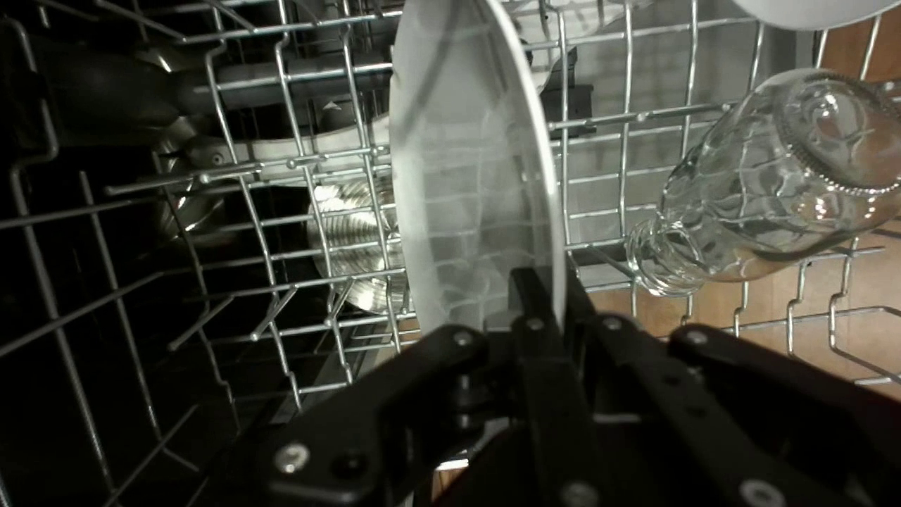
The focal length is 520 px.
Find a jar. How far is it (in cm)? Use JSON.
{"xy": [782, 176], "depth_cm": 21.6}
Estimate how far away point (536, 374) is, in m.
0.100
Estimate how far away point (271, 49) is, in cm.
32.8
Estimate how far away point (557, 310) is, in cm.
14.0
